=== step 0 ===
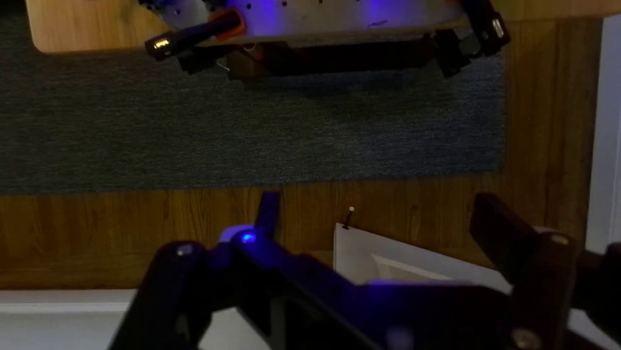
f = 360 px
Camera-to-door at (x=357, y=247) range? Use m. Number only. 1.23
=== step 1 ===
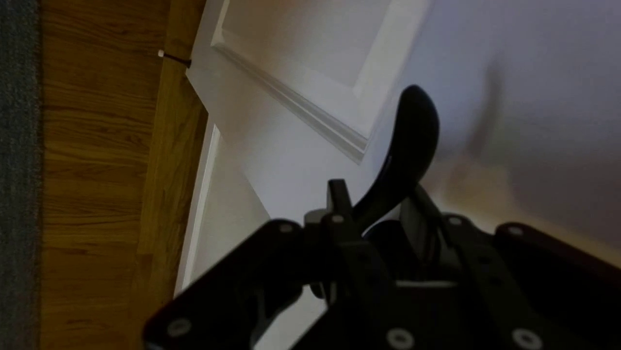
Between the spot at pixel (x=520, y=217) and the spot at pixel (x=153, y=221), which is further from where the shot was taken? spot at pixel (x=153, y=221)
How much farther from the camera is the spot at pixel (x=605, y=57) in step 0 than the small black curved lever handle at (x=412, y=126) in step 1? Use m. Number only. 1.09
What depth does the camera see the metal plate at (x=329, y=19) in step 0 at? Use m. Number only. 0.41
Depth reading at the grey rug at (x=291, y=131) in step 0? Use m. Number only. 1.35
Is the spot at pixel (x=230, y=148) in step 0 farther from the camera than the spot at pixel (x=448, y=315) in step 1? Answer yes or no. Yes.
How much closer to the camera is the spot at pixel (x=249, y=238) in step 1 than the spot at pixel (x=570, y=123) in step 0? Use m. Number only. 1.18
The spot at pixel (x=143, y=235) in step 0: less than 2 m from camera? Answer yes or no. Yes.
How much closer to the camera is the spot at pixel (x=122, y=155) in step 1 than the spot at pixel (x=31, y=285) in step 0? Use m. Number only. 0.43
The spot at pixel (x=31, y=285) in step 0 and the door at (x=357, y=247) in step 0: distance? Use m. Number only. 1.42
